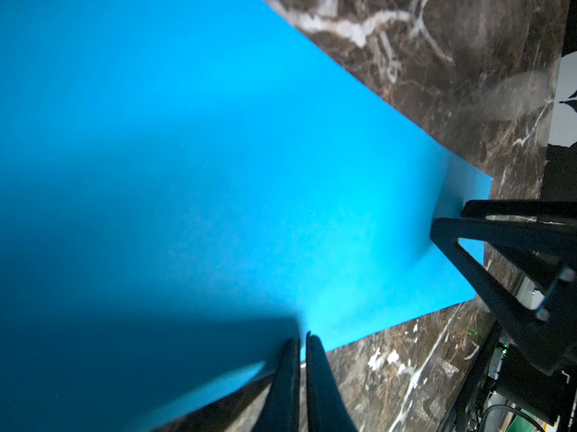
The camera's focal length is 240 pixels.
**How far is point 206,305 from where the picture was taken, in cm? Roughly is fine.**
7 cm

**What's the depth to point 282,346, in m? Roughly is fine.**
0.09 m

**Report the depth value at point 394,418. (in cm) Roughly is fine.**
17 cm

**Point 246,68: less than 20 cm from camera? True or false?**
true

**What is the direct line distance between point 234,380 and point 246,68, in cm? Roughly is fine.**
9 cm

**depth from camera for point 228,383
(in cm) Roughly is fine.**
8 cm

